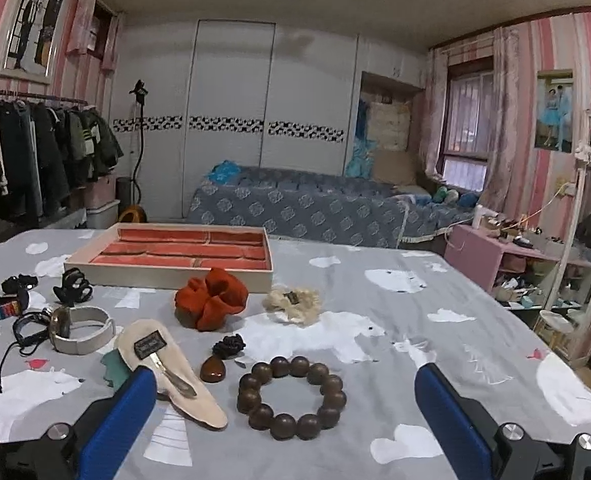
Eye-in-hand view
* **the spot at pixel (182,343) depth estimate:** 0.307 m
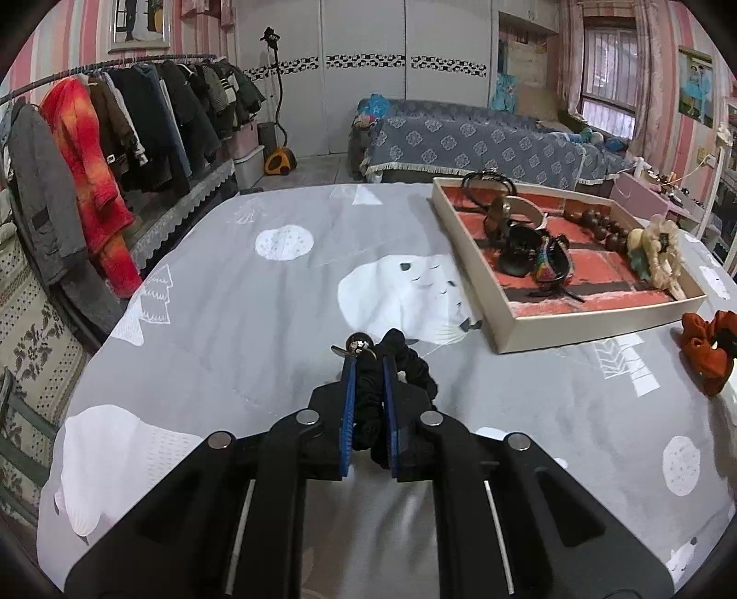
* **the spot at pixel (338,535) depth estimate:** 0.095 m
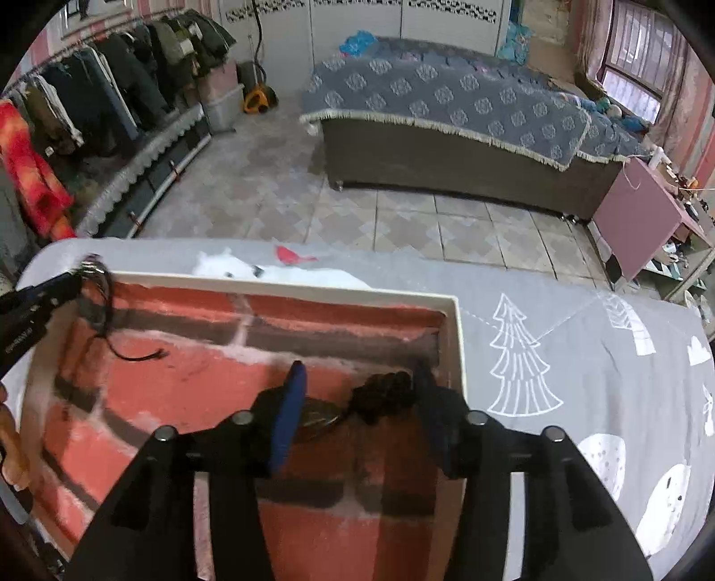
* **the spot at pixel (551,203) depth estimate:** 1.242 m
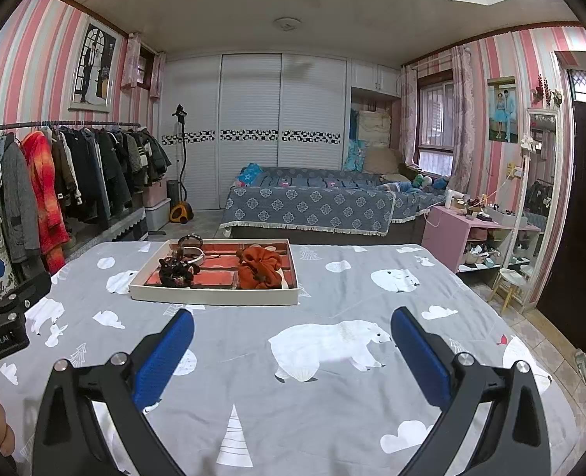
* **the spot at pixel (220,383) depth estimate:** 0.251 m
